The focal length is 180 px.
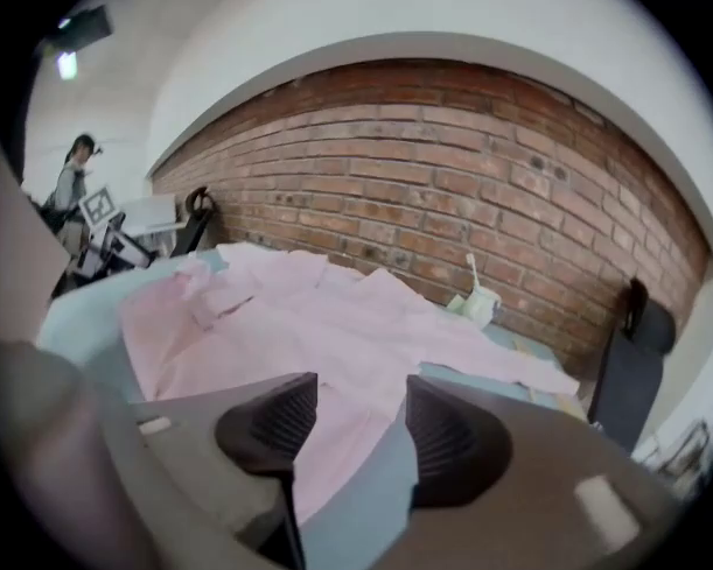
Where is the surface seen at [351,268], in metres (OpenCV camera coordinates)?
(-0.015, -0.053, 0.564)

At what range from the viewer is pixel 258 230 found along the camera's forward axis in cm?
70.6

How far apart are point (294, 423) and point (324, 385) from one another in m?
0.143

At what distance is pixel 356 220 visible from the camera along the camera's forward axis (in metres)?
0.512

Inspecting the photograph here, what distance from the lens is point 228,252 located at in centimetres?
56.4

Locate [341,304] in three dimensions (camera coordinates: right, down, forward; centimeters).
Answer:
(-3.3, 4.3, 37.4)

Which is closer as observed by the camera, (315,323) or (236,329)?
(236,329)

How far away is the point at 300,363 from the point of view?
222 millimetres

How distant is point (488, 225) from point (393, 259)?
268mm

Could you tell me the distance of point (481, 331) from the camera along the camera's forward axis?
370 millimetres

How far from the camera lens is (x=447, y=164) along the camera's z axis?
0.364 metres

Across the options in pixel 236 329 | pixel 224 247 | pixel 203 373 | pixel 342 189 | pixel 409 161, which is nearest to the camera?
pixel 203 373

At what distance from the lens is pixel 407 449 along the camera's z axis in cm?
13.9

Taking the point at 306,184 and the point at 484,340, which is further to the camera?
the point at 306,184

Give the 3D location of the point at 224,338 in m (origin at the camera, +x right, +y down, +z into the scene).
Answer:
(-0.192, 0.077, 0.215)

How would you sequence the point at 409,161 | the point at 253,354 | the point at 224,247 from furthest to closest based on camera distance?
the point at 224,247 → the point at 409,161 → the point at 253,354

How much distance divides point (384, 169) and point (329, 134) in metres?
0.227

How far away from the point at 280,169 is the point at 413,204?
1.671ft

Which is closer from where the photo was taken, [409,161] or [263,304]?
[263,304]

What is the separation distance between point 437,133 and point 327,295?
499 millimetres

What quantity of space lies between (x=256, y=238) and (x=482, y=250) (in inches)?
33.76

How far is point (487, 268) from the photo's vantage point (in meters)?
0.396

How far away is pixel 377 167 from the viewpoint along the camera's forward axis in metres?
0.438
